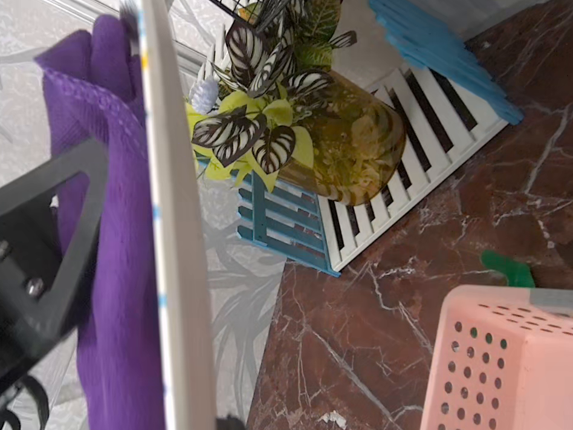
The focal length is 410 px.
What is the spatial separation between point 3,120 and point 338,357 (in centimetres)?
63.5

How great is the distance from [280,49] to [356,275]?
1.069 feet

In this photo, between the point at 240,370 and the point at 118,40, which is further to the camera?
the point at 240,370

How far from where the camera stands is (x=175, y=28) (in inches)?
27.35

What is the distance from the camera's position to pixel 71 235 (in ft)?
0.52

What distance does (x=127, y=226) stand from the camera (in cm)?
14.4

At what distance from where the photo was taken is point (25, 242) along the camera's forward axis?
154 mm

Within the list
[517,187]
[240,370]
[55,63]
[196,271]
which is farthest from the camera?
[240,370]

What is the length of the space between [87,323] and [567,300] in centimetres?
28.3

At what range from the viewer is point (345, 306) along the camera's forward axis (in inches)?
23.38

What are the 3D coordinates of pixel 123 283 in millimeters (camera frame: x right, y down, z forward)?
(-63, 25, 149)

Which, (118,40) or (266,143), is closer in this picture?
(118,40)

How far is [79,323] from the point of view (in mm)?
162

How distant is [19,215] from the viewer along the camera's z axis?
0.499ft

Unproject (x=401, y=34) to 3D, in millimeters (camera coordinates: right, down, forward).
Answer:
(106, -164, 421)

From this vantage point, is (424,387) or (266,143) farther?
(424,387)

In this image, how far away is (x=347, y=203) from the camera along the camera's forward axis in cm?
61.6

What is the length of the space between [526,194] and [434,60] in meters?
0.14

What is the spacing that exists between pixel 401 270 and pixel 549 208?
166mm

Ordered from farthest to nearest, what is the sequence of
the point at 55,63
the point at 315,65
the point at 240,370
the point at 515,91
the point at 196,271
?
the point at 240,370
the point at 515,91
the point at 315,65
the point at 55,63
the point at 196,271

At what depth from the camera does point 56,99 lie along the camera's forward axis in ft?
0.47

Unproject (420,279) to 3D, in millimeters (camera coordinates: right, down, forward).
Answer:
(144, 66, 503)

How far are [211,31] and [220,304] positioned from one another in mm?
466
